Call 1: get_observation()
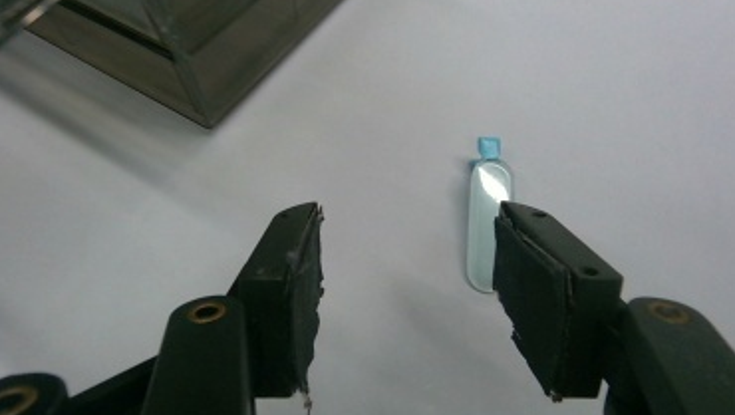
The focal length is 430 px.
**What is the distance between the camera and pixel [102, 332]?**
0.135 m.

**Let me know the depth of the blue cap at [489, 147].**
0.151 m.

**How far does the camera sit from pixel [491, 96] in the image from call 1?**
0.179 m.

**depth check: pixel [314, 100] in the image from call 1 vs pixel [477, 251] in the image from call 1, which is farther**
Pixel [314, 100] in the image from call 1.

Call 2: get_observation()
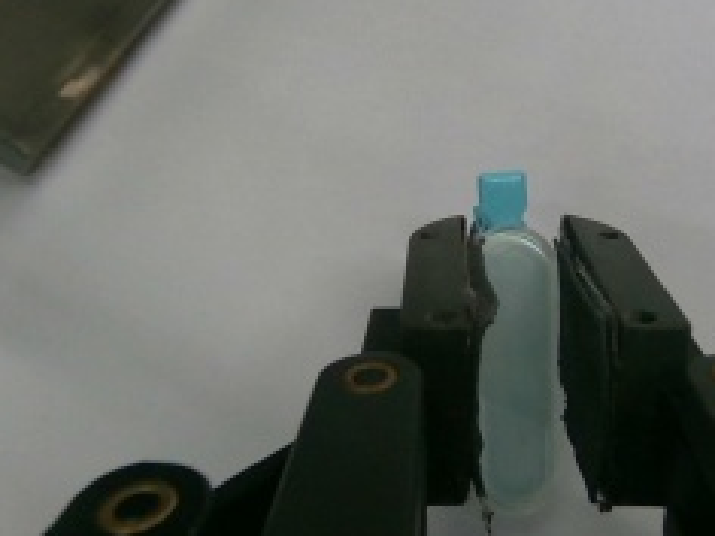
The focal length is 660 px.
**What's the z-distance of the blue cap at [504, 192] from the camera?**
0.095 m.

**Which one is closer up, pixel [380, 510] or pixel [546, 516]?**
Pixel [380, 510].

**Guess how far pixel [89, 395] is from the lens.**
0.136 m.

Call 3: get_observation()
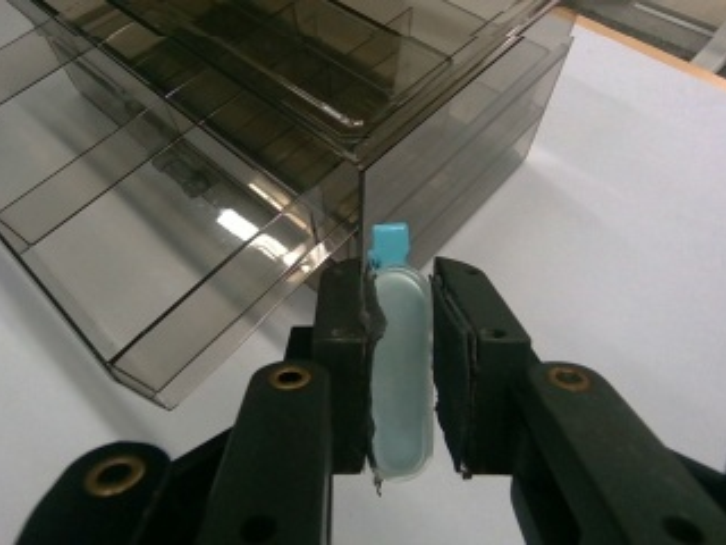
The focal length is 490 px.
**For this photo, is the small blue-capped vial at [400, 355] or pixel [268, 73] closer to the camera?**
The small blue-capped vial at [400, 355].

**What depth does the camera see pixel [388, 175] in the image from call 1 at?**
0.161 m.

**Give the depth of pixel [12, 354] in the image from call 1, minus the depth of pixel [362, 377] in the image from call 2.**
0.058 m.

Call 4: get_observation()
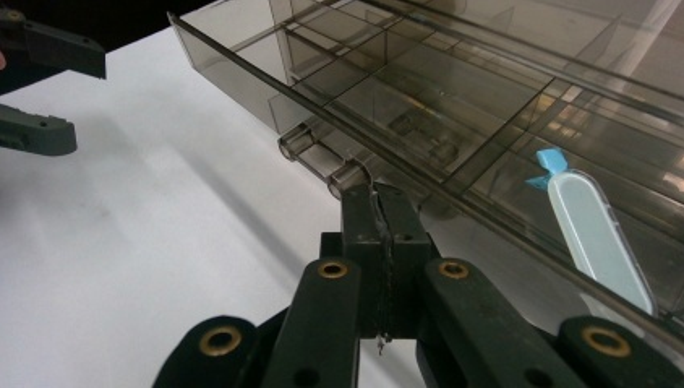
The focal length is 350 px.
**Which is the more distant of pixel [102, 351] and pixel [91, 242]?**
Pixel [91, 242].

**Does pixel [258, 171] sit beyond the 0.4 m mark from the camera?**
No.

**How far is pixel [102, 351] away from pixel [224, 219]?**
0.087 m.

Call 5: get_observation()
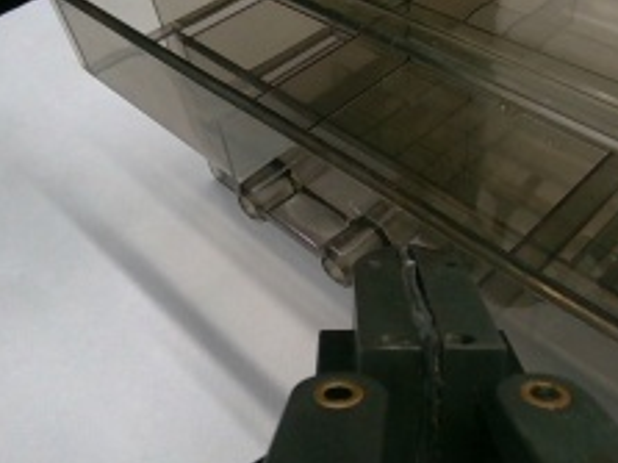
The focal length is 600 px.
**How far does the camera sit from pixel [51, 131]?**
0.300 m.

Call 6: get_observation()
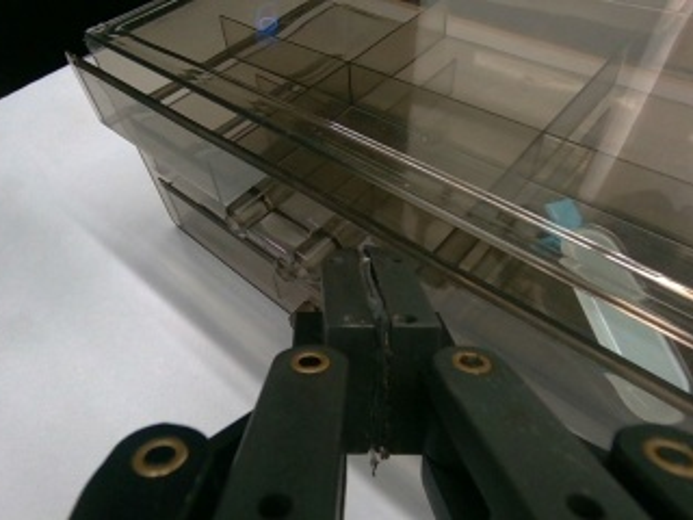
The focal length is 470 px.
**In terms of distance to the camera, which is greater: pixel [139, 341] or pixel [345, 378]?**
Pixel [139, 341].

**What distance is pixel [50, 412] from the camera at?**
0.185 m.

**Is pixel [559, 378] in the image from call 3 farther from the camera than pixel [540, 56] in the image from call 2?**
No.

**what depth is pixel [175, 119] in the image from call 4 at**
0.275 m.

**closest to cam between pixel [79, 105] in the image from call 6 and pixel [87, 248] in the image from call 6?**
Pixel [87, 248] in the image from call 6.

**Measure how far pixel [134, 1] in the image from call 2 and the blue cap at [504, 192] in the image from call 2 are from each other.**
0.096 m.

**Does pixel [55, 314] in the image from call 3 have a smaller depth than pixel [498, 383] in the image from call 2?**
No.

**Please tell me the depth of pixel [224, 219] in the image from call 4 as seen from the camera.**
0.212 m.

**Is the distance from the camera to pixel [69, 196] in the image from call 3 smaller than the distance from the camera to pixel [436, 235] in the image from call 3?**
No.

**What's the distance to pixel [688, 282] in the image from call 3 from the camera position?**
0.227 m.

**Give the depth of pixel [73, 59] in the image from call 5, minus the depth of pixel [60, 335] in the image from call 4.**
0.164 m.

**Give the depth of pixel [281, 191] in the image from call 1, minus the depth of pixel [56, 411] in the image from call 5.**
-0.041 m.

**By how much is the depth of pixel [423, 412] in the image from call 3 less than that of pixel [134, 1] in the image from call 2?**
0.046 m.

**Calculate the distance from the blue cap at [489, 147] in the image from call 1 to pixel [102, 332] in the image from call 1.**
0.141 m.

